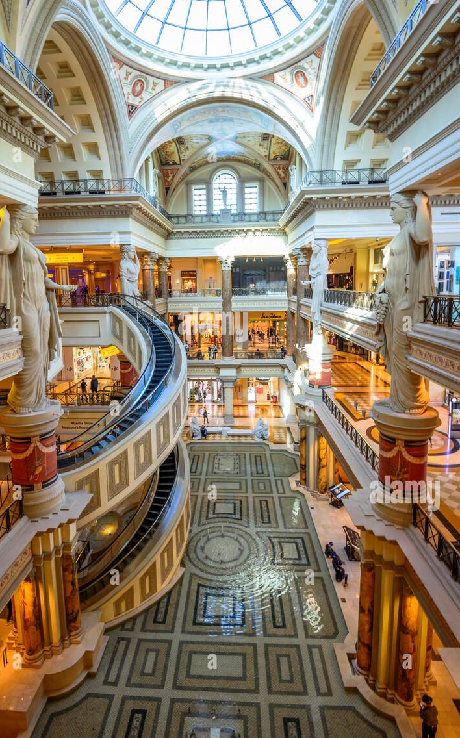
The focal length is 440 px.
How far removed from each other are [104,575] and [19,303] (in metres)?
5.61

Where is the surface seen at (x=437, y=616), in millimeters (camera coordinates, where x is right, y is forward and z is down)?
(2297, 5131, 2744)

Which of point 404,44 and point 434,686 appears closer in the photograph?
point 404,44

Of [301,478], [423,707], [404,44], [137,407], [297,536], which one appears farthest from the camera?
[301,478]

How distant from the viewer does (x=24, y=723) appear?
6.18 metres

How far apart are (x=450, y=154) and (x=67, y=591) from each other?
830cm

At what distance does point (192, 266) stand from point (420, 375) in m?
20.7

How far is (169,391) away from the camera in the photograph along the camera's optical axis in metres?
9.73

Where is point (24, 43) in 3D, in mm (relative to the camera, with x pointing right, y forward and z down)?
(-3340, 6923, -5284)

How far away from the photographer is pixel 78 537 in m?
10.8

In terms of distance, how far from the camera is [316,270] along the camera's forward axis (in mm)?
12911

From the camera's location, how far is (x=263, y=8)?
13711 millimetres

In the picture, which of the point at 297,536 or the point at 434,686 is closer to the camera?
the point at 434,686

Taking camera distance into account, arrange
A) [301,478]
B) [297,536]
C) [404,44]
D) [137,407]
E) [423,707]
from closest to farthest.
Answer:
[404,44] < [423,707] < [137,407] < [297,536] < [301,478]

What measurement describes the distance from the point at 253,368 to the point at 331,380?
19.0ft

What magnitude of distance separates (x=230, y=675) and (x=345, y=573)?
3446 mm

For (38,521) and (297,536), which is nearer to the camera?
(38,521)

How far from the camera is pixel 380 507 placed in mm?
6795

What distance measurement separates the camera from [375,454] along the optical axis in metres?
8.17

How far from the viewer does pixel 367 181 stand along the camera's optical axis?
12407mm

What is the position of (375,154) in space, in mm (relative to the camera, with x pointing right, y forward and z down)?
(4031, 12360, -5975)

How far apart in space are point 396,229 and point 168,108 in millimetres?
8598

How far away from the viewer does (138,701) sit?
6.94 m
